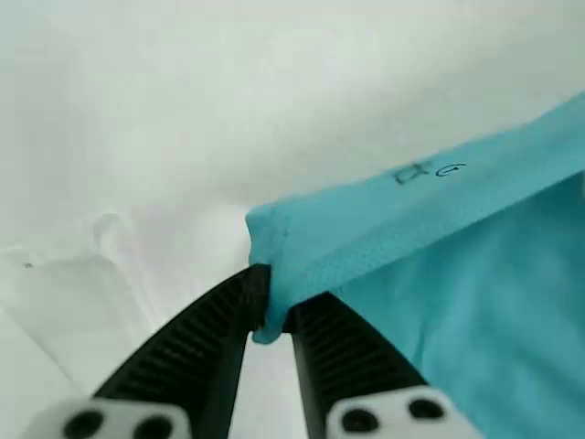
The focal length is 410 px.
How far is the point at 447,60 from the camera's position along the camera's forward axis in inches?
6.96

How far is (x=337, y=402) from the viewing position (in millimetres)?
80

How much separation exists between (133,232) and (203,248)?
0.118 ft

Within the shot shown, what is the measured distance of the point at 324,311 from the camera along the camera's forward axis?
0.356 feet

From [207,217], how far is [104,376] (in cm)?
10.2

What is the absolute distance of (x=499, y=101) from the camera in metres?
0.18

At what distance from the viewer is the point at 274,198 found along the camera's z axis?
0.20m

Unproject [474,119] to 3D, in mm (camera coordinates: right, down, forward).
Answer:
(82, -40, 179)

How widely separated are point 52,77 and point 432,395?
0.21 metres

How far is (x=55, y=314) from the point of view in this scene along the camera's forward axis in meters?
0.22

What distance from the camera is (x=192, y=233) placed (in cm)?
20.4

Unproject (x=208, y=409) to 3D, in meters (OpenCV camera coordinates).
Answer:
(-0.014, 0.037, 0.079)

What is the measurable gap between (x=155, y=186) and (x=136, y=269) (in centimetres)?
4.4

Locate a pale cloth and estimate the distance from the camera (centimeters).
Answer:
(64, 275), 21.6 centimeters

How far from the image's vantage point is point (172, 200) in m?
0.20
